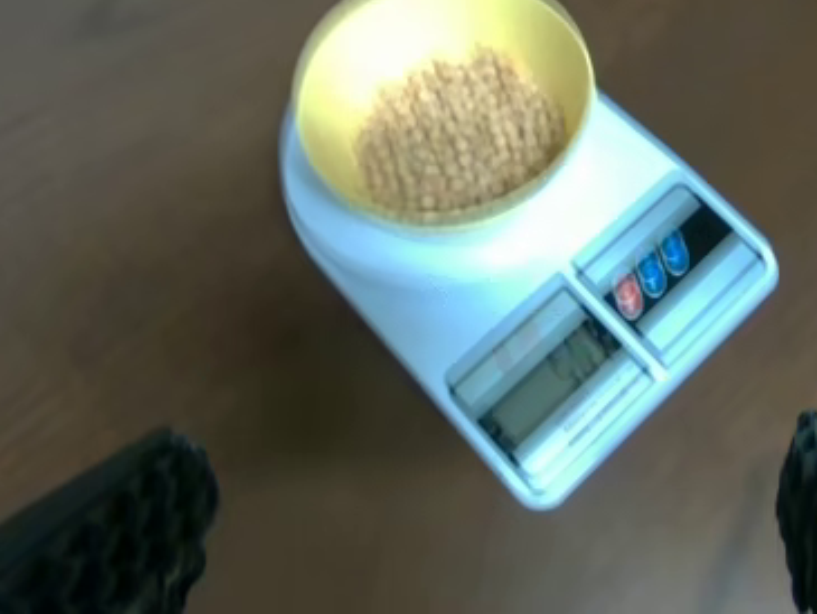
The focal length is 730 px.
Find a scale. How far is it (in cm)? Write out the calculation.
Pixel: (553, 312)
Edges: (387, 345), (621, 111)
Span in pixels = √((621 − 387)² + (345 − 111)²) = 331 px
Physical span ≈ 15.4 cm
Distance from the camera = focal length × physical span ÷ span in pixels = 730 × 15.4 ÷ 331 = 34.0 cm
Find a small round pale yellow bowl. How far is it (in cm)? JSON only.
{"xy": [435, 10], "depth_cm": 32.5}
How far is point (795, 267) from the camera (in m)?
0.33
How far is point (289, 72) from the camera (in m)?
0.41
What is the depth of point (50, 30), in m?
0.44
